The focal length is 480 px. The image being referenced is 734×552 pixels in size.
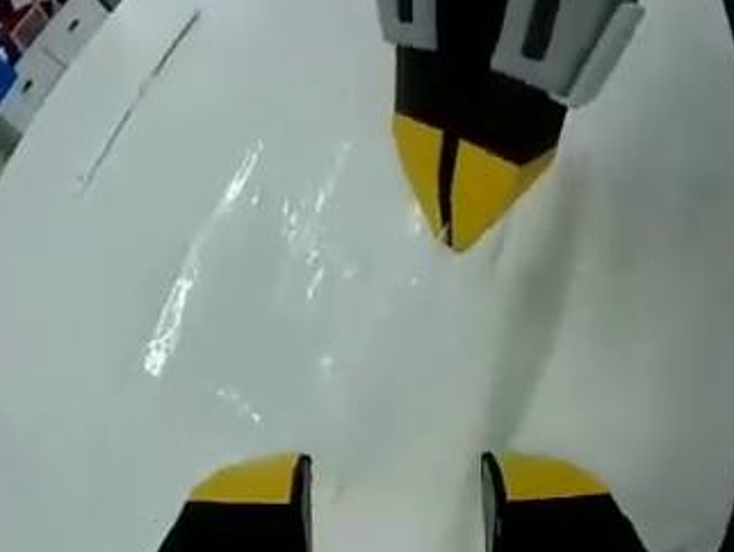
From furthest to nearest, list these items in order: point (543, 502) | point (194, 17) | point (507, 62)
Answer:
point (194, 17)
point (507, 62)
point (543, 502)

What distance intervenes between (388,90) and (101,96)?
0.554 m

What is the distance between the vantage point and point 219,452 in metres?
0.230

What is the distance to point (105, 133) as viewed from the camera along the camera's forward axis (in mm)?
521

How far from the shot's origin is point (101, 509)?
0.254m

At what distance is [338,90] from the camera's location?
31.2cm

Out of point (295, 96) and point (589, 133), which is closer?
point (589, 133)

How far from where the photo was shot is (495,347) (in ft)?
0.614

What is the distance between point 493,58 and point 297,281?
0.545 ft

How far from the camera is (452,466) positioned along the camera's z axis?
175mm

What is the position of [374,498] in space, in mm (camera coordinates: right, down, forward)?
(2, 91, 183)

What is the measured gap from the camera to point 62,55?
1.930 m

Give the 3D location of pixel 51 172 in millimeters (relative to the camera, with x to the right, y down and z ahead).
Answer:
(-466, -139, 586)

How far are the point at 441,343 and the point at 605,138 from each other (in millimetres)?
122

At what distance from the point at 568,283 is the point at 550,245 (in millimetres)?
20

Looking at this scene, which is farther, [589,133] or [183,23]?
[183,23]

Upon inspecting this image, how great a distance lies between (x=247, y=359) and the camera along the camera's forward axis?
9.71 inches

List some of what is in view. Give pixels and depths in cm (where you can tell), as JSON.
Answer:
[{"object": "clear zip bag", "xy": [267, 281]}, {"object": "white table", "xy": [78, 436], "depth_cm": 29.5}]
